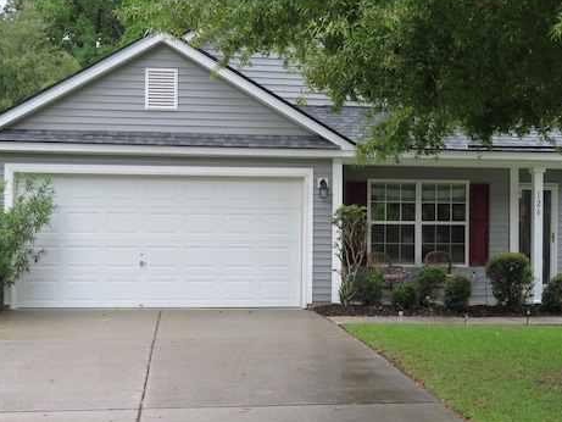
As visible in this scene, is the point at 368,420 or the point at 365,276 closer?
the point at 368,420

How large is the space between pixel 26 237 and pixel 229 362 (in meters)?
5.13

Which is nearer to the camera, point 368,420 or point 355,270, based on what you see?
point 368,420

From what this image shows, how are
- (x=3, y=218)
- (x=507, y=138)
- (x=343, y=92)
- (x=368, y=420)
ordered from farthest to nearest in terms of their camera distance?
(x=507, y=138) → (x=3, y=218) → (x=343, y=92) → (x=368, y=420)

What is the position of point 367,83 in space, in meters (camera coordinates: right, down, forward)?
(0.87, -1.28, 6.58)

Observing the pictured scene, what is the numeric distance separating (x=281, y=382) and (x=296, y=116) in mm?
6250

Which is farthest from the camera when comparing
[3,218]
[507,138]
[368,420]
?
[507,138]

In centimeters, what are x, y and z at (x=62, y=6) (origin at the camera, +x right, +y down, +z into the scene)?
(-916, -856, 2772)

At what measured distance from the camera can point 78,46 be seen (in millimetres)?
31098

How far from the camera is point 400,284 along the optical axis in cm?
1150

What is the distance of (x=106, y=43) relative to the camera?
101ft

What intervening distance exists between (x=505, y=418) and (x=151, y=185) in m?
7.95

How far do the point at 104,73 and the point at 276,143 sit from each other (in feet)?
10.6

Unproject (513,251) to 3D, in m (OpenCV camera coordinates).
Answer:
(4.61, 0.81, 12.72)

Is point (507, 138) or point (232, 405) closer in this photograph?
point (232, 405)

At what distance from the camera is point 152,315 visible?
10841 mm

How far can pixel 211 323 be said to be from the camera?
392 inches

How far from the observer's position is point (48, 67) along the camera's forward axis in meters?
23.0

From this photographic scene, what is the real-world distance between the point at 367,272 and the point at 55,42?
22.6 metres

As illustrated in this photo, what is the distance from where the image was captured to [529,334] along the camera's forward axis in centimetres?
918

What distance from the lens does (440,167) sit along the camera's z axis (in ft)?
42.2

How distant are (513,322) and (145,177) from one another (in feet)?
22.3

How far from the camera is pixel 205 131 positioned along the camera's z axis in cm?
1174
